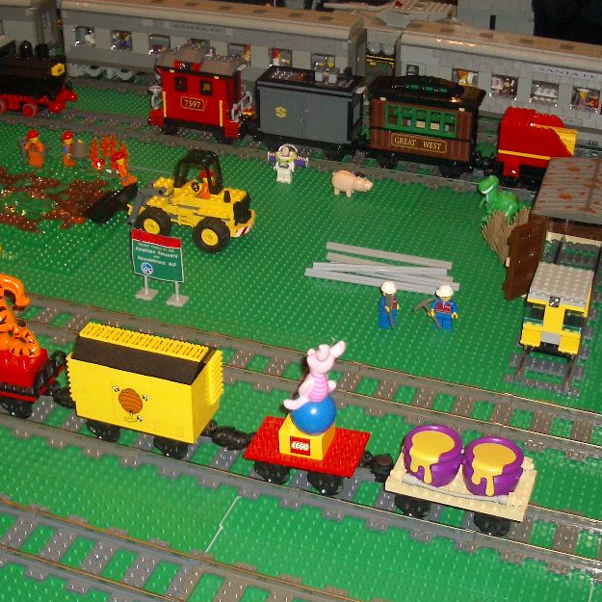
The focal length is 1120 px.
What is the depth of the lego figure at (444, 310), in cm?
98.8
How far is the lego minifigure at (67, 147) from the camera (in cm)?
128.9
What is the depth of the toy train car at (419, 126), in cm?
123.3
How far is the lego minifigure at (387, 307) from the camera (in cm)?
99.5
